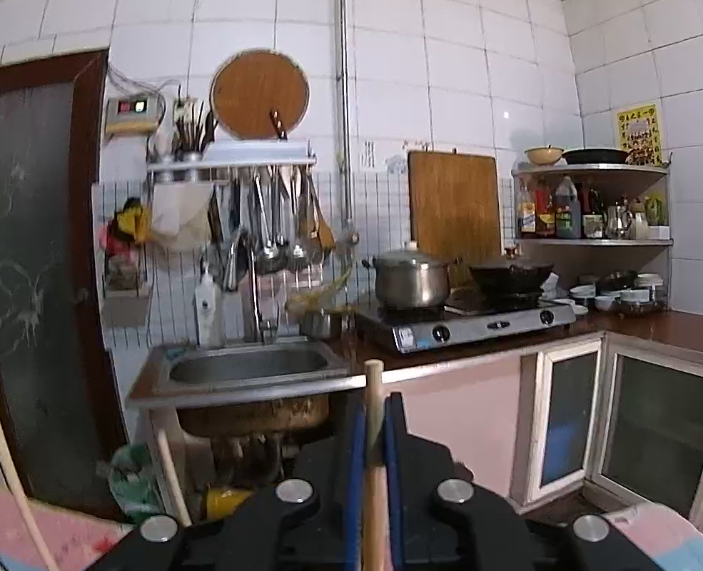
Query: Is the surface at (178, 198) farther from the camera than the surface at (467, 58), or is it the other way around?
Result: The surface at (467, 58)
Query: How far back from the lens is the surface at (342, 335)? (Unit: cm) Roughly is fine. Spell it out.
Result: One hundred fifty-two centimetres
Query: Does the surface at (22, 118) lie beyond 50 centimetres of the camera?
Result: Yes
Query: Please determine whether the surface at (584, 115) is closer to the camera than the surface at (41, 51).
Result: No
